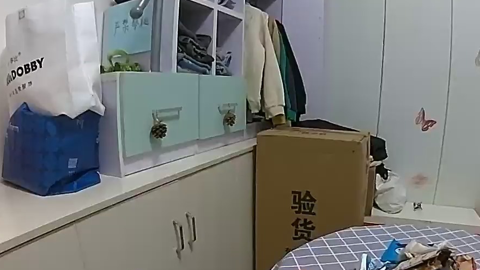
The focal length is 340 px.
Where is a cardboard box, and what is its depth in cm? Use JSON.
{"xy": [311, 175], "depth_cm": 134.7}
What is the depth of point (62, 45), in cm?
64.5
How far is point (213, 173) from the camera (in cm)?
114.7
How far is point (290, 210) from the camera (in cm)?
141.0
